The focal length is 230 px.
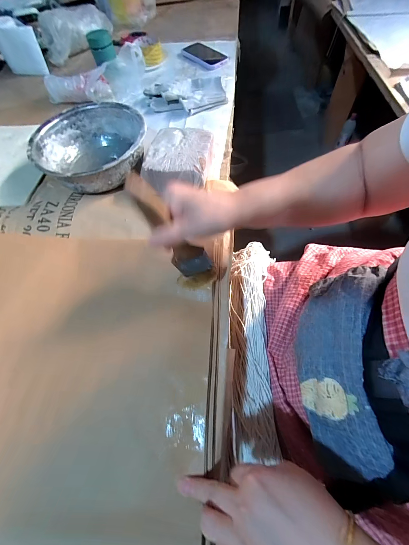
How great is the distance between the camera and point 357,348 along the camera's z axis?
0.242m

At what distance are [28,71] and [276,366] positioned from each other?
3.762 ft

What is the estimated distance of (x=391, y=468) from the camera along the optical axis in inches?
8.56

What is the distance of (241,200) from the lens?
0.838ft

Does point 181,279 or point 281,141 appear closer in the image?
point 181,279

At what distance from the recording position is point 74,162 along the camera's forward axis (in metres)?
0.521

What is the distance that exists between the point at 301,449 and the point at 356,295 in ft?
0.702

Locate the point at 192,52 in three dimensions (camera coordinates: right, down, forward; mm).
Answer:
(-39, -725, 771)

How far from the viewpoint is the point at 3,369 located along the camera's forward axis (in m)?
0.292

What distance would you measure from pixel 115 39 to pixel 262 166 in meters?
1.015

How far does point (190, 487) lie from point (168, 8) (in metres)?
1.654

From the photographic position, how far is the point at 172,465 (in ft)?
0.828

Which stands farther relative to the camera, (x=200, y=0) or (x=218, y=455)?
(x=200, y=0)

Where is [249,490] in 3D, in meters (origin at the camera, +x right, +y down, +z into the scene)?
(0.038, 0.184, 0.198)

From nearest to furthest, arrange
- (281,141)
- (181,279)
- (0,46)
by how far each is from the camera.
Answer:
(181,279), (0,46), (281,141)

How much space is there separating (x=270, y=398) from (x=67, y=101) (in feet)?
2.918

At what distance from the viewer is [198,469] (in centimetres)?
25.0

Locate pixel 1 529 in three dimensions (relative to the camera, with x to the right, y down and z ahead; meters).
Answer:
(-0.198, 0.251, 0.228)

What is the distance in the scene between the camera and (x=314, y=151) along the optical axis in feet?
5.199

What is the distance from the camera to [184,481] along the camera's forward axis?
24.3 cm

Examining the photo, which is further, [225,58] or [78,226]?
[225,58]

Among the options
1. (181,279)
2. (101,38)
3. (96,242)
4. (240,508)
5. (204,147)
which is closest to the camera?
(240,508)

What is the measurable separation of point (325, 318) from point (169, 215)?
0.227 metres
